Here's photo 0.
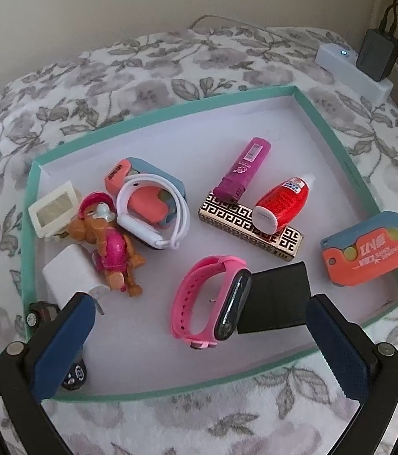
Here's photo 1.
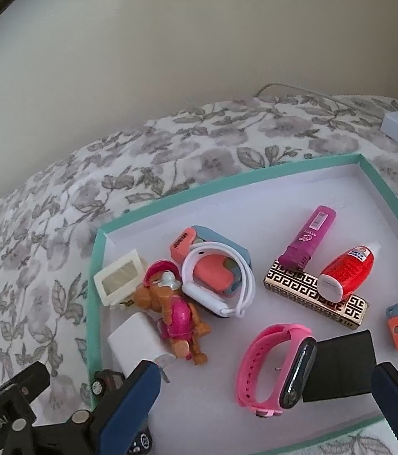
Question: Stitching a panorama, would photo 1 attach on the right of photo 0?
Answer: No

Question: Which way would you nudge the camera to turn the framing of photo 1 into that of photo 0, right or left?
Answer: Right

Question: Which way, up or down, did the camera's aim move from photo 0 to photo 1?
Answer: Up

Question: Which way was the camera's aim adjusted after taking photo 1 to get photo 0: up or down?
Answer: Down

